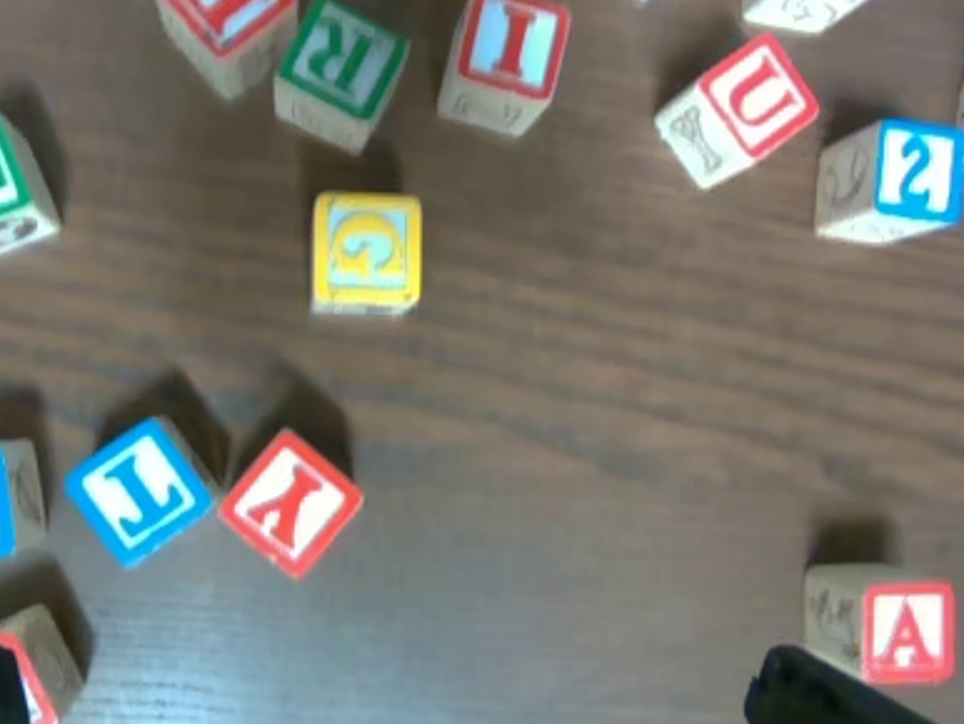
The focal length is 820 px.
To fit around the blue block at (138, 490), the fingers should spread 3 cm.
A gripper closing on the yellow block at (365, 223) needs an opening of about 3 cm.
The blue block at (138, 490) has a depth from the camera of 22 cm.
